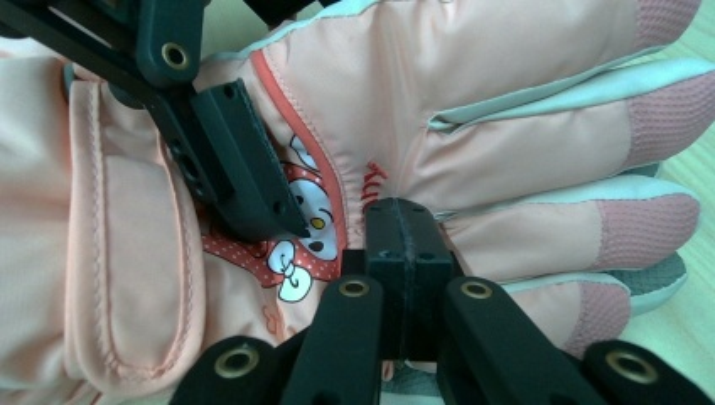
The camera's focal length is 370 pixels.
By my estimate, the surface at [702, 149] is 149 mm from the camera.
The surface at [385, 22] has a depth from the camera of 106 mm.
Seen from the camera, the surface at [301, 48] lies at a depth of 106 mm.
